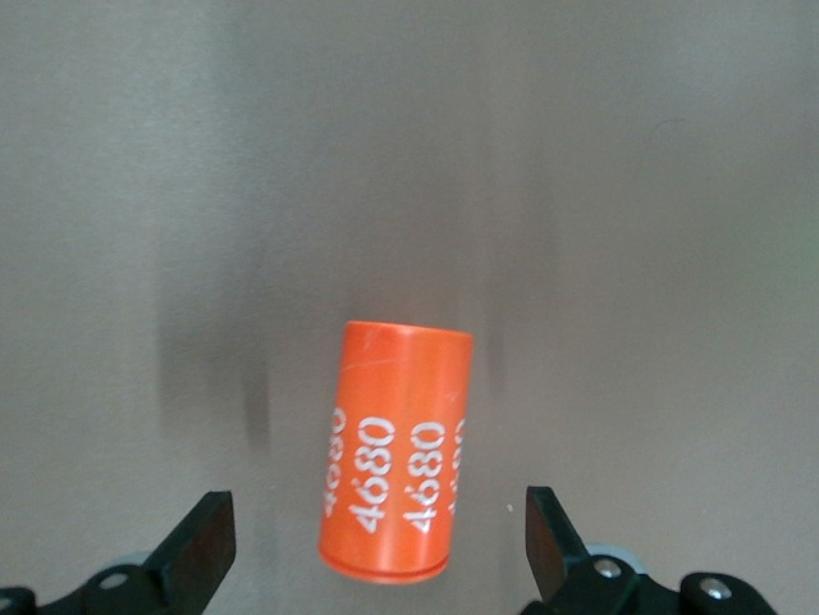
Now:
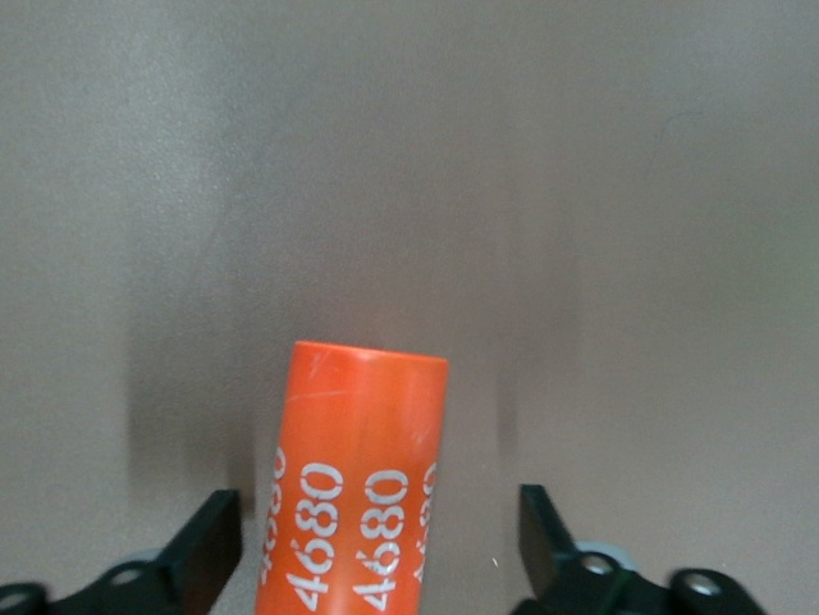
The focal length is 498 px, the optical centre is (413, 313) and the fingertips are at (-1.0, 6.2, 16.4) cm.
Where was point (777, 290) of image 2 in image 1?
[754, 275]
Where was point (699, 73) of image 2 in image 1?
[682, 84]
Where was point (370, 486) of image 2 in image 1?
[415, 435]
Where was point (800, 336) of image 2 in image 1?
[775, 315]
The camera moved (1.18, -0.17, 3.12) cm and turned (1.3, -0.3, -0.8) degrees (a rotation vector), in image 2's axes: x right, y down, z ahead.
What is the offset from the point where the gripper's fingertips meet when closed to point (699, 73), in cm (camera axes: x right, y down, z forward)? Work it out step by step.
In image 1: (682, 84)
Lens distortion: small
With the camera's turn undone = (682, 84) rotated by (-1.3, 0.3, 0.8) degrees = (686, 101)
Parallax in y = 101 − 73 = 28 px
Pixels from centre = 101 − 313 = -212 px
Depth = (focal length × move down − pixels from centre × move ahead) / parallax = (498 × (-0.17) − (-212) × 3.12) / 28 = (-84.66 − (-661.44)) / 28 = 576.78 / 28 = 20.6 cm
Right of the camera ≈ 12.0 cm
Down from the camera ≈ -10.0 cm
Offset = (right, down, depth) − fingertips = (12.0, -10.0, 20.6) − (-1.0, 6.2, 16.4) = (13.0, -16.2, 4.2) cm
Is that point where the fingertips would close? no
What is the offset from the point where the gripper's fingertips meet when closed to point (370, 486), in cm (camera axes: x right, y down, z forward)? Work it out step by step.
In image 1: (415, 435)
Lens distortion: small
With the camera's turn undone = (415, 435) rotated by (-1.3, 0.3, 0.8) degrees = (416, 447)
Parallax in x = 416 − 370 = 46 px
Pixels from centre = 416 − 413 = 3 px
Depth = (focal length × move right − pixels from centre × move ahead) / parallax = (498 × 1.18 − 3 × 3.12) / 46 = (587.64 − 9.36) / 46 = 578.28 / 46 = 12.6 cm
Right of the camera = (x − centre x) × depth / focal length = (370 − 413) × 12.6 / 498 = -1.1 cm
Down from the camera = (y − centre y) × depth / focal length = (486 − 313) × 12.6 / 498 = 4.4 cm
Offset = (right, down, depth) − fingertips = (-1.1, 4.4, 12.6) − (-1.0, 6.2, 16.4) = (-0.1, -1.8, -3.8) cm
Is that point where the fingertips would close? no
